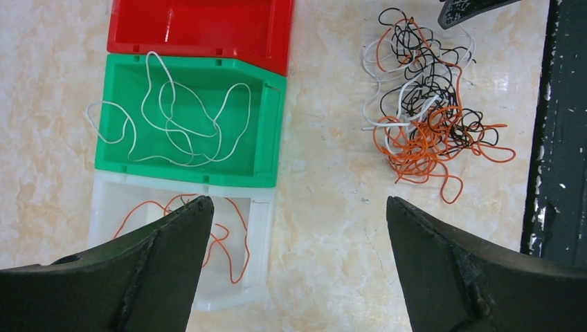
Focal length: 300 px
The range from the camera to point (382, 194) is 336 millimeters.
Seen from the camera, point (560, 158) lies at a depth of 306 millimeters.
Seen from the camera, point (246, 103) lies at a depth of 357 millimeters.
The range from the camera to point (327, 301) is 344 millimeters.
